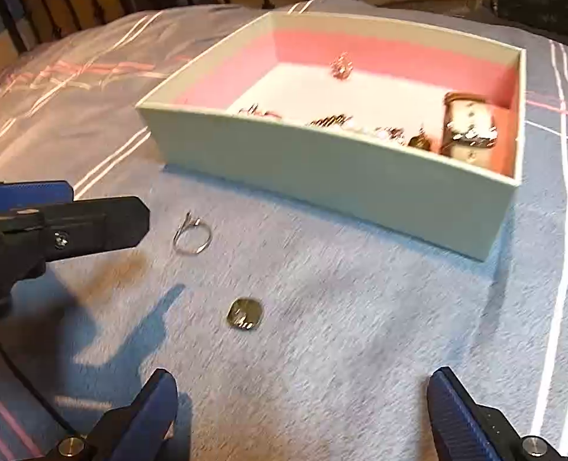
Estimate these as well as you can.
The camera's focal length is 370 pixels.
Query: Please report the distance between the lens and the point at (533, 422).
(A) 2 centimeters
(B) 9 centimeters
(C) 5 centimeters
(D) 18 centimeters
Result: B
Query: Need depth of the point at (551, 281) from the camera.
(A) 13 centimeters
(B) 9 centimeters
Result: A
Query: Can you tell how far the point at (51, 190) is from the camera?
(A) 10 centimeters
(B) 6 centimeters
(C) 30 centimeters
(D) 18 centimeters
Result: D
